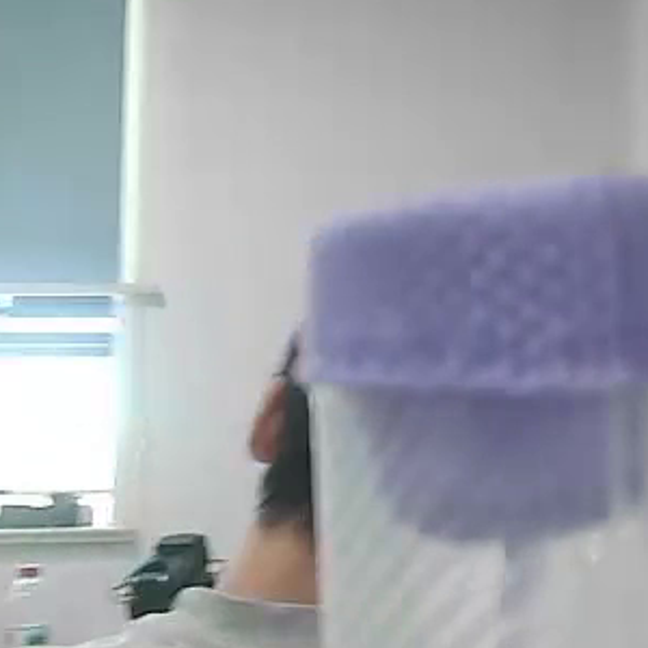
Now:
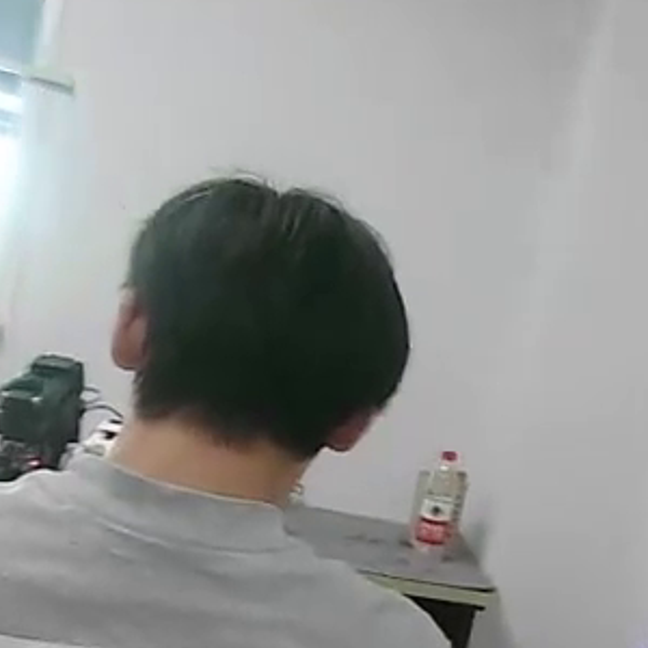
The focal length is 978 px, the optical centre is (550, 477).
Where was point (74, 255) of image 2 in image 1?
[190, 448]
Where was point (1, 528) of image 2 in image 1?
out of view
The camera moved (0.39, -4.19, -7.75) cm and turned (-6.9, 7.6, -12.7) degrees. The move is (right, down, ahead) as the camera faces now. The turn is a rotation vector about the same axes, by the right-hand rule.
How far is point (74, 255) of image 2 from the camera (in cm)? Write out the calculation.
In image 1: (190, 448)
Lens distortion: small
With the camera's turn undone = (190, 448) rotated by (6.9, -7.6, 12.7) degrees = (58, 224)
Parallax in y = 224 - 255 = -31 px
Pixels from centre = 224 - 477 = -253 px
Depth = (focal length * move down - pixels from centre * move ahead) / parallax = (978 * (-4.19) - (-253) * (-7.75)) / (-31) = (-4097.82 - 1960.75) / (-31) = -6058.57 / (-31) = 195.4 cm
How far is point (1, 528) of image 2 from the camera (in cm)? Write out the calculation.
In image 1: out of view, so can't triangulate
Depth ~ 57.9 cm
